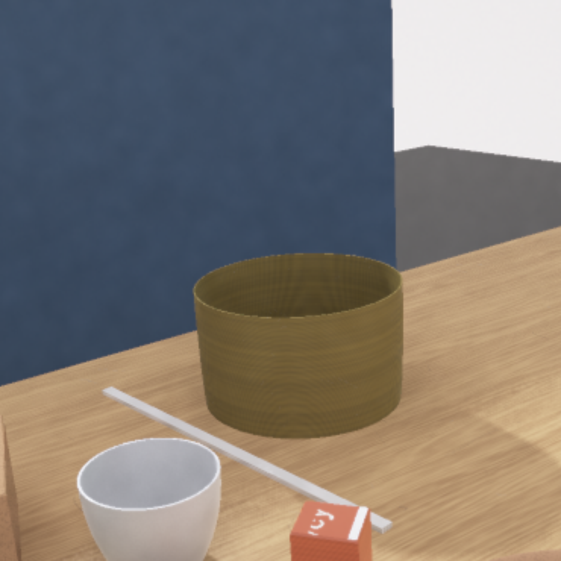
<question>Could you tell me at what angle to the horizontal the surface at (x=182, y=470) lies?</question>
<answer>81 deg</answer>
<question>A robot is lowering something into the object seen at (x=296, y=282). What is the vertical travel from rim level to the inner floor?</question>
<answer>7.8 centimeters</answer>
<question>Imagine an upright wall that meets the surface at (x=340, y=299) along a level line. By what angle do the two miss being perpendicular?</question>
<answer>89 deg</answer>
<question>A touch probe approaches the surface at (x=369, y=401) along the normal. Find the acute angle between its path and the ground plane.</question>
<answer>2 deg</answer>
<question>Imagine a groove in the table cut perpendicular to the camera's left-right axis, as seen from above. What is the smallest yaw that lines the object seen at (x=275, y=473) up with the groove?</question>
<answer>43 deg</answer>
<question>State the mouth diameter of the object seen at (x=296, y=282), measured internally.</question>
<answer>13.6 centimeters</answer>
